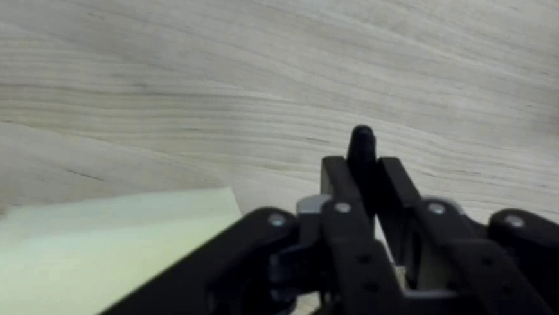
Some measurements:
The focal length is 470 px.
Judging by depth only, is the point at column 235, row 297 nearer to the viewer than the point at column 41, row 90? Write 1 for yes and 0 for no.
1
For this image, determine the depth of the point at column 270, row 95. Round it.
0.25 m
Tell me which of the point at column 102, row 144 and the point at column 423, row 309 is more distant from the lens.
the point at column 102, row 144
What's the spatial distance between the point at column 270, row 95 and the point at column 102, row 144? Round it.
0.09 m
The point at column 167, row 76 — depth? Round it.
0.23 m
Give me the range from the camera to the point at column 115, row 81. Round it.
0.23 m
